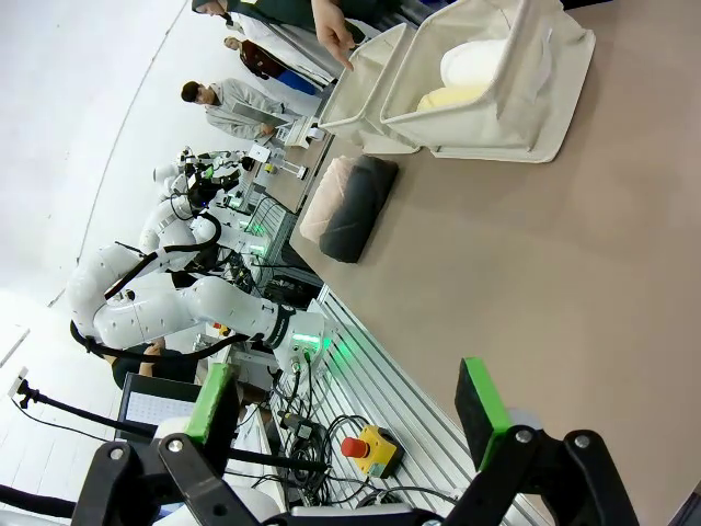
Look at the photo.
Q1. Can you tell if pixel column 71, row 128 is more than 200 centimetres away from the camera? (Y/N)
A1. Y

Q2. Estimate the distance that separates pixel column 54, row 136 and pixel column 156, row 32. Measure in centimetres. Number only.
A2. 191.4

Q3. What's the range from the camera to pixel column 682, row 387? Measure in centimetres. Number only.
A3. 22.0

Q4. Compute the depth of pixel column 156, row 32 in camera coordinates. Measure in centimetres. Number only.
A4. 414.9

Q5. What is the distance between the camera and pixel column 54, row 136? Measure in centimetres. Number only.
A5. 388.0

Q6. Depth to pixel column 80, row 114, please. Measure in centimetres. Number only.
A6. 398.0

